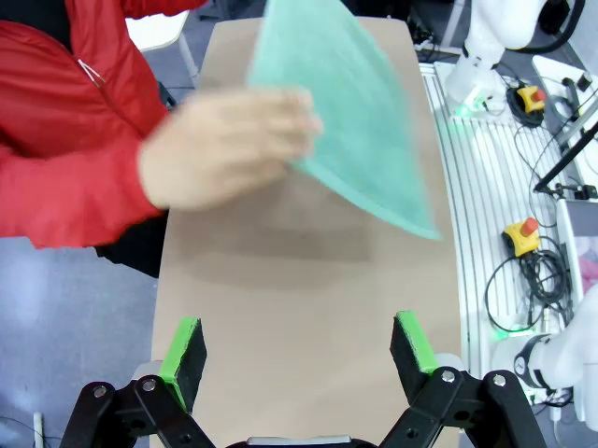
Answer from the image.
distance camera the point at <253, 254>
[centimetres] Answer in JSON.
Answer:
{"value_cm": 65.9}
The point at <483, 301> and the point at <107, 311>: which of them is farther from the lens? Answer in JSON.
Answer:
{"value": "point at <107, 311>"}
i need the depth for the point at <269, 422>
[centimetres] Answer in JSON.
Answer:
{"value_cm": 54.6}
